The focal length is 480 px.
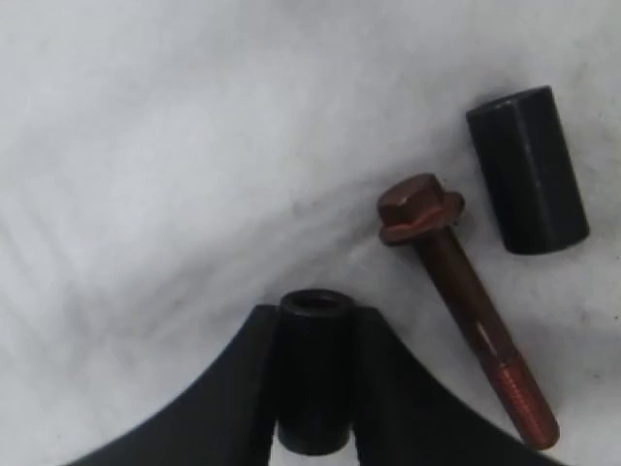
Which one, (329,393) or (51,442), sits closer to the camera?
(329,393)

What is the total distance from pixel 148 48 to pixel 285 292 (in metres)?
0.065

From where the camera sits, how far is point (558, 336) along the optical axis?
116 millimetres

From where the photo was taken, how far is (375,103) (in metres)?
0.109

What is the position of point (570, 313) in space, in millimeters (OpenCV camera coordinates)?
(61, 24, 115)

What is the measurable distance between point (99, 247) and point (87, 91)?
0.119ft

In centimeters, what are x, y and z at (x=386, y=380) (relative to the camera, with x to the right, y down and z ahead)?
(1.3, 2.9, 8.3)

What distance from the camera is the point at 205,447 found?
0.061m

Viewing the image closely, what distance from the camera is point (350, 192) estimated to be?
112 millimetres

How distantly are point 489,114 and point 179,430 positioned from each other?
0.081 metres

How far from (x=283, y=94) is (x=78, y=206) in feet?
0.182

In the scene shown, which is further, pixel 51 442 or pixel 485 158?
pixel 51 442

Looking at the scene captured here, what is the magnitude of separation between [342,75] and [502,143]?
37 mm

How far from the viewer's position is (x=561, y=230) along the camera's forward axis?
0.322 feet

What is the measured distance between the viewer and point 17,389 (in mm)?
123

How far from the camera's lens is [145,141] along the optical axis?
112 mm

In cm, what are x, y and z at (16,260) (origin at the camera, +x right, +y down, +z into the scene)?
(-7.1, 1.2, 11.7)

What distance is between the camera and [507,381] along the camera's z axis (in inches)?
4.30

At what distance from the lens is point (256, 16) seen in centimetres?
10.7

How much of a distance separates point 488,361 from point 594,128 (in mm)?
57
